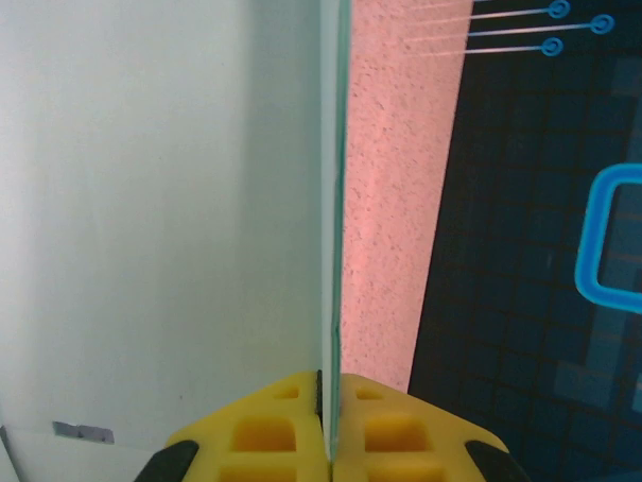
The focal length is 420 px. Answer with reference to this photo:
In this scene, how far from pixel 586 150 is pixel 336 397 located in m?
0.43

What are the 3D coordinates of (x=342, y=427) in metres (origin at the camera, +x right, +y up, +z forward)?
(0.003, -0.030, 0.067)

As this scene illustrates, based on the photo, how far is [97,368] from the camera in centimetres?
17.1

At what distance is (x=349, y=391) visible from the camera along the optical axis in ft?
0.26

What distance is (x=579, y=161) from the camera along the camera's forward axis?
40.0 cm

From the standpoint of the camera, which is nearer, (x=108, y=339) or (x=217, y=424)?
(x=217, y=424)

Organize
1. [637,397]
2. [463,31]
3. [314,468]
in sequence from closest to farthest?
[314,468] → [637,397] → [463,31]

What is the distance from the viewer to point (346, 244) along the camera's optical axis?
0.29 meters

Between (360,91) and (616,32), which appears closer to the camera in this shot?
(360,91)

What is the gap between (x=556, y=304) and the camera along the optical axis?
40.9 cm

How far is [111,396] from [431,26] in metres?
0.36

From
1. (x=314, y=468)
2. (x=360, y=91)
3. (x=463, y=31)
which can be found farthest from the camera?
(x=463, y=31)

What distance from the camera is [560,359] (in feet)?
1.33

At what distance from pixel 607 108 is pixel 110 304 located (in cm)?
44.8

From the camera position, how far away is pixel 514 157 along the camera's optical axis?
0.43 metres

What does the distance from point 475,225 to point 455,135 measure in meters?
0.10

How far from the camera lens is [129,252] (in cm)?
16.7

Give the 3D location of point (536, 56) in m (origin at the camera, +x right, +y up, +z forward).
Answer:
(0.220, 0.188, 0.419)

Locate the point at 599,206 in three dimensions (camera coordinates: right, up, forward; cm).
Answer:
(26.5, 3.3, 39.1)

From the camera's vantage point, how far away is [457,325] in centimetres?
45.5

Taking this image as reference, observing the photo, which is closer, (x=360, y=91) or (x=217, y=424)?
(x=217, y=424)

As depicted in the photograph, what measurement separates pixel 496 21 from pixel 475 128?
0.374 feet

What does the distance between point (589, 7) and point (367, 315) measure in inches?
14.46
